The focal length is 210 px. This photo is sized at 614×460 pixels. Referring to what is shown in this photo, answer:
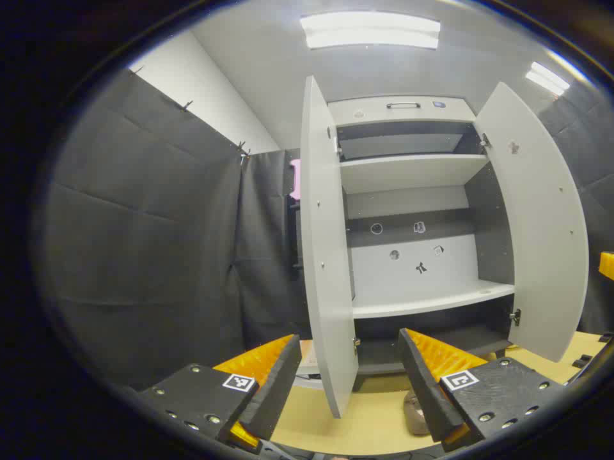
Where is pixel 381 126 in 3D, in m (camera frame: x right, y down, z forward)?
(0.235, -0.402, 0.578)

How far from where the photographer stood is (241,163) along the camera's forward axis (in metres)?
1.410

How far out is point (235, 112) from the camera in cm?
171.5

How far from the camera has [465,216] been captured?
62.6 cm

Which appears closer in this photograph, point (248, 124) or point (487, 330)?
point (487, 330)

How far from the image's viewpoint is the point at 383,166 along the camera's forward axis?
1.841 feet

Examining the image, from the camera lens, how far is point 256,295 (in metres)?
1.078

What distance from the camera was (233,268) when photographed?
1105mm

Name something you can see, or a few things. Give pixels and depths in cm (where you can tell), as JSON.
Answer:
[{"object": "grey shoe cabinet", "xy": [409, 173], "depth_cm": 59.2}, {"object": "brown shoe", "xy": [414, 412]}]

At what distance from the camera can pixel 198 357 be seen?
0.683m

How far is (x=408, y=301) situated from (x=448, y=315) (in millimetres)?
251

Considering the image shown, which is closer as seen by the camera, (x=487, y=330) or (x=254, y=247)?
(x=487, y=330)

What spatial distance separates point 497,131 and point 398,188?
0.466 metres

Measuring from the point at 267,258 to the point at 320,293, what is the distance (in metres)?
0.921

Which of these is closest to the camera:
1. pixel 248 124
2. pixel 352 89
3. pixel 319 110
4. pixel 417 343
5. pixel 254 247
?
pixel 417 343

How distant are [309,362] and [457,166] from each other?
35.76 inches

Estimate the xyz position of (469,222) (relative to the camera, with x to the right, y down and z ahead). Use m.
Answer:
(0.632, -0.039, 0.616)

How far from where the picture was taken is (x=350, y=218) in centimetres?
78.6
